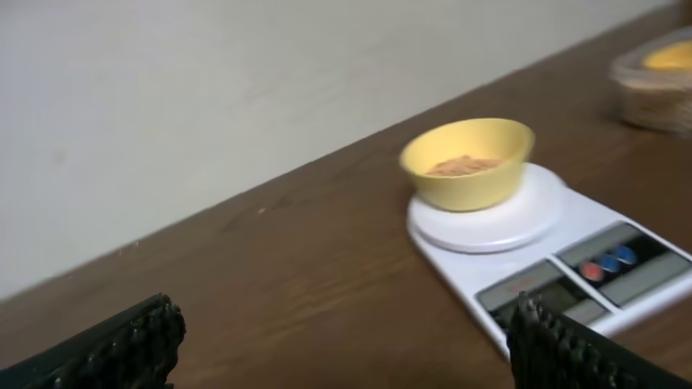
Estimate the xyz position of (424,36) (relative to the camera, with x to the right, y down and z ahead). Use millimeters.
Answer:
(134, -280, 616)

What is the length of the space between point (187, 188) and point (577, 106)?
24.53 inches

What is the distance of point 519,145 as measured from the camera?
32.7 cm

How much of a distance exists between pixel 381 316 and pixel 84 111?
498 millimetres

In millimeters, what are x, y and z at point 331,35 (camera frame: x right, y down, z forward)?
(-28, -258, 564)

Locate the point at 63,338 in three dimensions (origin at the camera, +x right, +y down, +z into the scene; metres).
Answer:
(-0.341, 0.171, 0.415)

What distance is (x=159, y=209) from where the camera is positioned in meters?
0.582

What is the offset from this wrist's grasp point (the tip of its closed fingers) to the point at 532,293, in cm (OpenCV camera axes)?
(13.6, 3.8, 16.0)

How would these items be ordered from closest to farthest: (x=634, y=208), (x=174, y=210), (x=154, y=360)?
(x=154, y=360) → (x=634, y=208) → (x=174, y=210)

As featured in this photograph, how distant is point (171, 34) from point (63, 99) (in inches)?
6.84

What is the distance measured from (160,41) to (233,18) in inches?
4.19

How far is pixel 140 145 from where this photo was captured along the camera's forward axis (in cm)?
53.4

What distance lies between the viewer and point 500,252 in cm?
29.0

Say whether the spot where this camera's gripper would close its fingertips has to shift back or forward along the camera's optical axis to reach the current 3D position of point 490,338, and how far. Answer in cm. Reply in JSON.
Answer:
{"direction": "forward", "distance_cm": 16.2}

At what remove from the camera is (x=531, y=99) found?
580 millimetres

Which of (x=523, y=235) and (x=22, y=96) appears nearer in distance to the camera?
(x=523, y=235)

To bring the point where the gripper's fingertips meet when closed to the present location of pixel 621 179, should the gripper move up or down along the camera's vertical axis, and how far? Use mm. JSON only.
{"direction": "up", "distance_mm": 49}

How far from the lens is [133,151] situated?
53.5cm

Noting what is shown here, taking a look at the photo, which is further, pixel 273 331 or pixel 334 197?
pixel 334 197

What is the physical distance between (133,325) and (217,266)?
1.280 feet

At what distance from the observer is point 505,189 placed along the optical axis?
0.309 meters

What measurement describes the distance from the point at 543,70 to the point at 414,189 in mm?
434

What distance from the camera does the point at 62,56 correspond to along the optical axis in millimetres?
462

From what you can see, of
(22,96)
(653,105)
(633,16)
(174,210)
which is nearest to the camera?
(653,105)

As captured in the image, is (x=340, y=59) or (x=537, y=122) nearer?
(x=537, y=122)

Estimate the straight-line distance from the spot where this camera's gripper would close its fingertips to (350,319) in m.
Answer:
0.229

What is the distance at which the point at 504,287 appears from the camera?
0.265 meters
